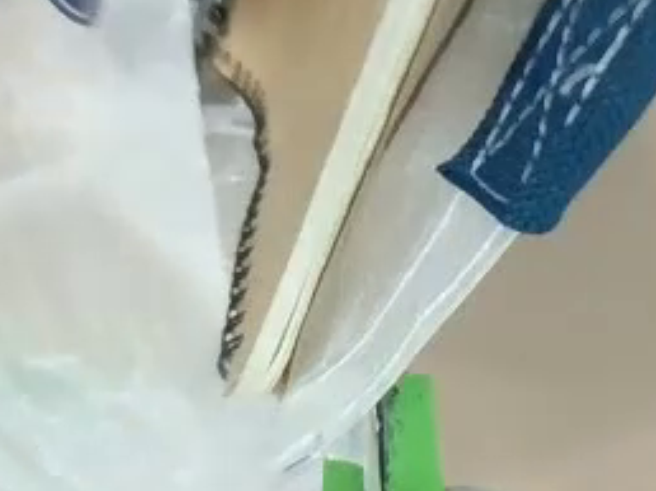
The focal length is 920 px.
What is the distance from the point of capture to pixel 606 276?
0.350 meters

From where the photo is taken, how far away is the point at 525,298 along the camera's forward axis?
0.361 meters

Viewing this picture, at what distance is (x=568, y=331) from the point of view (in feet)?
1.190

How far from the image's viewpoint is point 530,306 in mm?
362

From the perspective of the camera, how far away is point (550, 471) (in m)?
0.390

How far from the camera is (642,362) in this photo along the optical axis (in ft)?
1.186
